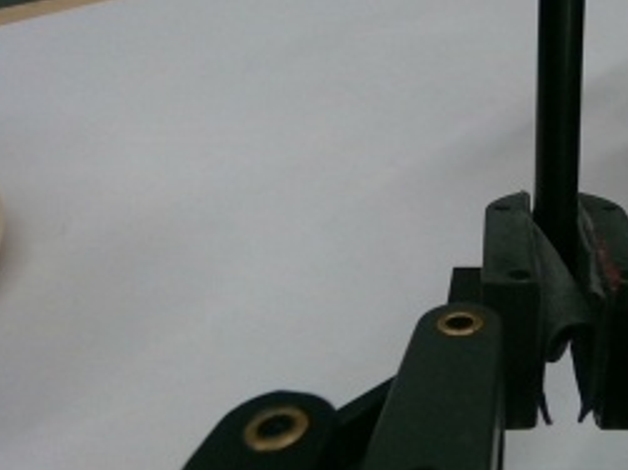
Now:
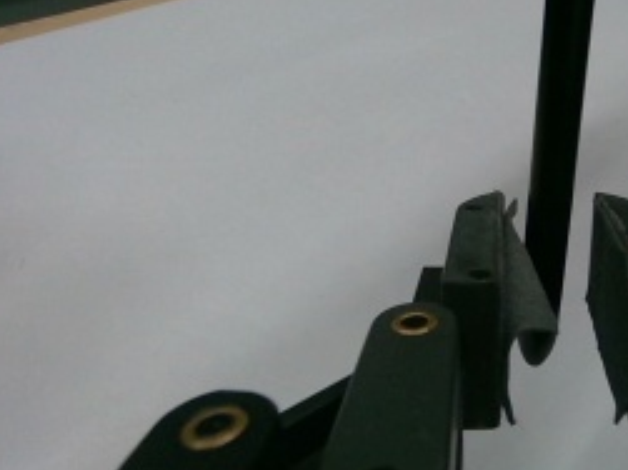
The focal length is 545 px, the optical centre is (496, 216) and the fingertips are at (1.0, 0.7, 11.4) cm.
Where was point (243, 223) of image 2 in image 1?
[272, 198]
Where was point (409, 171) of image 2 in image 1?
[428, 151]
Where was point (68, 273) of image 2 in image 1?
[107, 241]
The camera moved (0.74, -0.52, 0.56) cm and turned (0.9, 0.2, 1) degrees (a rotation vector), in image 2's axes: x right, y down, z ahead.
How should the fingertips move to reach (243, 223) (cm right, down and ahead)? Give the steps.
Same point in image 1: (272, 198)
Lens distortion: small
Corrected for the turn = (272, 198) rotated by (-0.9, -0.2, -1) degrees = (270, 210)
Parallax in x = 270 - 243 = 27 px
Pixels from centre = 270 - 496 = -226 px
Depth = (focal length * move right - pixels from centre * move ahead) / parallax = (545 * 0.74 - (-226) * 0.56) / 27 = (403.3 - (-126.56)) / 27 = 529.86 / 27 = 19.6 cm
Right of the camera = (x - centre x) * depth / focal length = (243 - 496) * 19.6 / 545 = -9.1 cm
Down from the camera = (y - centre y) * depth / focal length = (223 - 216) * 19.6 / 545 = 0.3 cm
From the fingertips = (right, down, depth) - fingertips = (-9.1, 0.3, 19.6) - (1.0, 0.7, 11.4) = (-10.1, -0.4, 8.2) cm
If I closed now, would that point be between the fingertips? no
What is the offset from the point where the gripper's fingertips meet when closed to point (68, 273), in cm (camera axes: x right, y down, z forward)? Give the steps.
Same point in image 1: (107, 241)
Lens distortion: small
Corrected for the turn = (107, 241) rotated by (-0.9, -0.2, -1) degrees = (104, 256)
Parallax in x = 104 - 68 = 36 px
Pixels from centre = 104 - 496 = -392 px
Depth = (focal length * move right - pixels from centre * move ahead) / parallax = (545 * 0.74 - (-392) * 0.56) / 36 = (403.3 - (-219.52)) / 36 = 622.82 / 36 = 17.3 cm
Right of the camera = (x - centre x) * depth / focal length = (68 - 496) * 17.3 / 545 = -13.6 cm
Down from the camera = (y - centre y) * depth / focal length = (273 - 216) * 17.3 / 545 = 1.8 cm
From the fingertips = (right, down, depth) - fingertips = (-13.6, 1.8, 17.3) - (1.0, 0.7, 11.4) = (-14.6, 1.1, 5.9) cm
If I closed now, would that point be between the fingertips? no
